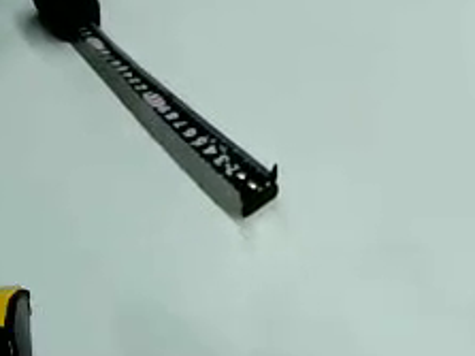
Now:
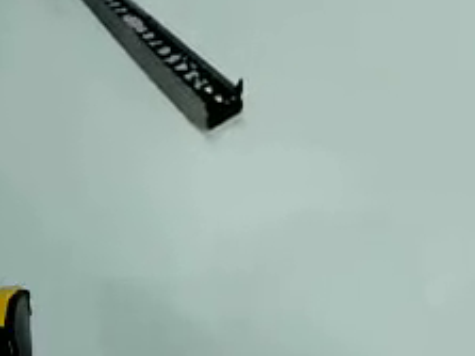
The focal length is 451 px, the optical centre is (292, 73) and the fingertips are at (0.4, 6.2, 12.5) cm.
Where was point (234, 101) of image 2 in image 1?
[269, 186]
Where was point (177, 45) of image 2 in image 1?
[204, 127]
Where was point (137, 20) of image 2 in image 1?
[158, 97]
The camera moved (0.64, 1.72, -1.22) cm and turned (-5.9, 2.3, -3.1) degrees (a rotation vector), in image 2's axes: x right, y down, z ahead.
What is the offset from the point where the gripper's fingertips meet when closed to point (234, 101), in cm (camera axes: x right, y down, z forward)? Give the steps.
Same point in image 1: (269, 186)
Lens distortion: small
Without the rotation = (269, 186) rotated by (5.9, -2.3, 3.1) degrees = (247, 136)
Disparity in y = 136 − 101 = 35 px
Pixels from centre = 136 − 73 = 63 px
Depth = (focal length × move down − pixels from centre × move ahead) / disparity = (451 × 1.72 − 63 × (-1.22)) / 35 = (775.72 − (-76.86)) / 35 = 852.58 / 35 = 24.4 cm
Right of the camera = (x − centre x) × depth / focal length = (234 − 292) × 24.4 / 451 = -3.1 cm
Down from the camera = (y − centre y) × depth / focal length = (101 − 73) × 24.4 / 451 = 1.5 cm
From the fingertips = (right, down, depth) − fingertips = (-3.1, 1.5, 24.4) − (0.4, 6.2, 12.5) = (-3.5, -4.7, 11.9) cm
Between the fingers? no
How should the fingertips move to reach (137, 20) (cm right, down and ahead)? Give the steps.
Same point in image 1: (158, 97)
Lens distortion: too large to triangulate
Depth by eye ≈ 29.0 cm
Right of the camera ≈ -10.5 cm
Down from the camera ≈ -3.6 cm
From the fingertips = (right, down, depth) − fingertips = (-10.5, -3.6, 29.0) − (0.4, 6.2, 12.5) = (-10.9, -9.8, 16.5) cm
Between the fingers? no
